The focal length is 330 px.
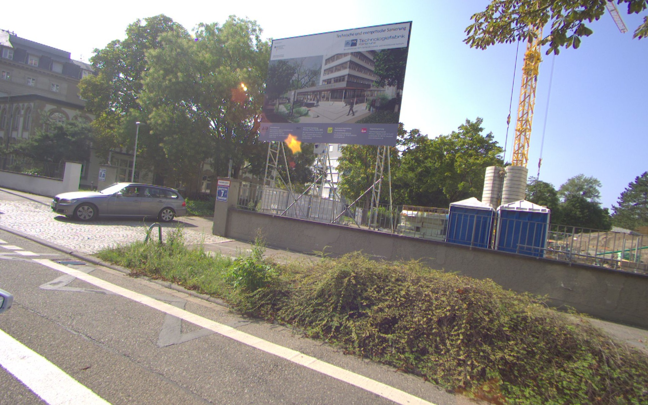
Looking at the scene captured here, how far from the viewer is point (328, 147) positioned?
1113cm

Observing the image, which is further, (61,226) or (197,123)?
(197,123)

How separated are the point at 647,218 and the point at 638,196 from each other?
5.47 meters

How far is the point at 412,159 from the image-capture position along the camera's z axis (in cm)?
4453

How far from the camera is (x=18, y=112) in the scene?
33.9 metres

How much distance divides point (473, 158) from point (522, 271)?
1015 inches

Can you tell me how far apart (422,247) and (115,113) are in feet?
104

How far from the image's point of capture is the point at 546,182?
7255 cm

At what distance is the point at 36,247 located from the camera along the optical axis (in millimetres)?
7070

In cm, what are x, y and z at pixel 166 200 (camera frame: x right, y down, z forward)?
(-646, -44, 1353)

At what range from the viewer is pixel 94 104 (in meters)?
27.2

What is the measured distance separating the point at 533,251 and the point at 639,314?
80.7 inches

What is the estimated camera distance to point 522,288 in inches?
292

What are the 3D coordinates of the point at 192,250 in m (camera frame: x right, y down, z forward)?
(-3.19, 0.90, 7.97)

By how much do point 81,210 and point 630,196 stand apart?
93749mm

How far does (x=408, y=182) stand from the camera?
38958 millimetres

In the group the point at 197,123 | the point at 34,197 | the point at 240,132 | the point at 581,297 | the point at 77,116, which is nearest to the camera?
the point at 581,297

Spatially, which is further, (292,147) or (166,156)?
(292,147)

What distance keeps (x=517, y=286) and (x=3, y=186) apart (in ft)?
87.9

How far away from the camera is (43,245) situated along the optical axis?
24.5 feet

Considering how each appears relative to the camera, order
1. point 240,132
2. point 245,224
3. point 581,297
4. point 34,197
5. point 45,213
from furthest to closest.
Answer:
1. point 240,132
2. point 34,197
3. point 45,213
4. point 245,224
5. point 581,297

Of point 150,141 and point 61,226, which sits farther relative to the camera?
point 150,141

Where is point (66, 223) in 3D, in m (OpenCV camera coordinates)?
(-8.25, 0.36, 10.59)
